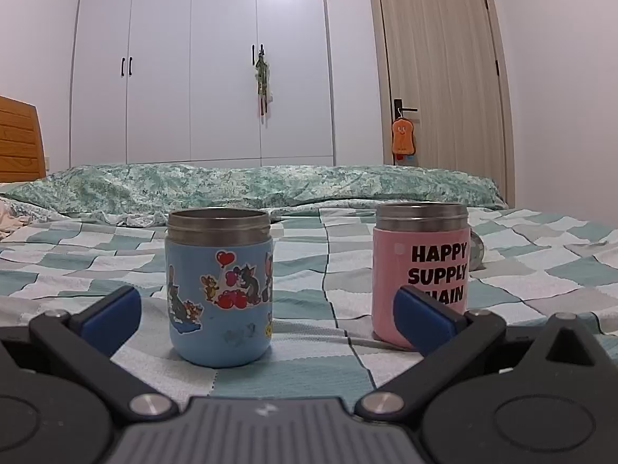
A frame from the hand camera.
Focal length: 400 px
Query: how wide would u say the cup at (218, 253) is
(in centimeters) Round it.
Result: 8 cm, roughly.
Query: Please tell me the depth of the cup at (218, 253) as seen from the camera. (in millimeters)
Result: About 264 mm.
